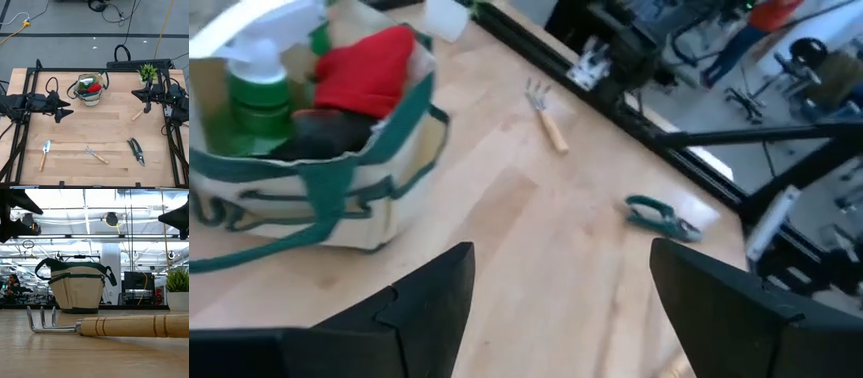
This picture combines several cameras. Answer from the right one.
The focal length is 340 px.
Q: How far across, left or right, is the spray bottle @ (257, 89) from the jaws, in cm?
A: left 17.2
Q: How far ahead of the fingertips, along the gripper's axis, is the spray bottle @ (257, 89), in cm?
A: 11.3
